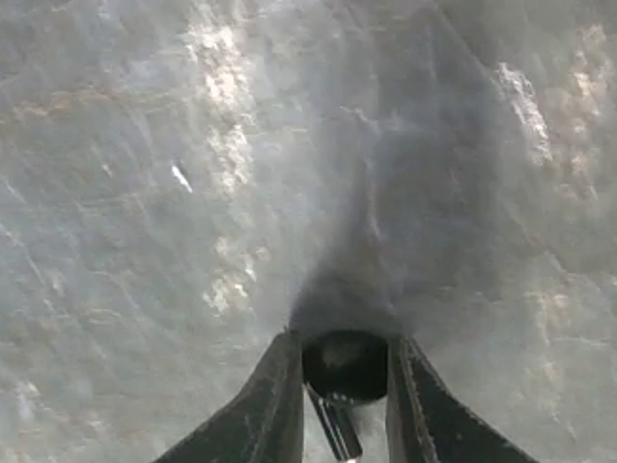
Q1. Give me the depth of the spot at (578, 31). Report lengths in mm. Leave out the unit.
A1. 124

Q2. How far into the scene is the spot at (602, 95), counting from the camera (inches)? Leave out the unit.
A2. 5.0

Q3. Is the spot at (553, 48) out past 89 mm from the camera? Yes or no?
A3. Yes.

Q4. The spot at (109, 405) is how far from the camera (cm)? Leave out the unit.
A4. 16.7

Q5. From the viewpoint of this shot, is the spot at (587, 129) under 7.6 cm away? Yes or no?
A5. No.

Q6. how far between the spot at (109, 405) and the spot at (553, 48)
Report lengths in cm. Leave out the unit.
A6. 11.8

